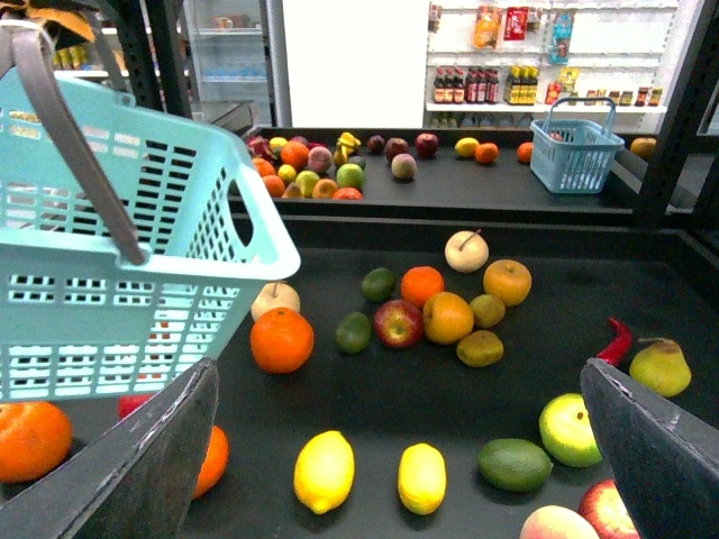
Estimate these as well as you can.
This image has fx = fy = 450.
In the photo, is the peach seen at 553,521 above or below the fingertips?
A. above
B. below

B

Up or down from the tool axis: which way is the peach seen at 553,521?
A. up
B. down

B

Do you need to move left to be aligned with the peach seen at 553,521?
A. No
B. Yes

A

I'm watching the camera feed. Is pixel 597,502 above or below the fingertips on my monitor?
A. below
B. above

A

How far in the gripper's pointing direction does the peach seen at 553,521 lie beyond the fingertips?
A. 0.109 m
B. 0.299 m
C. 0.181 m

C

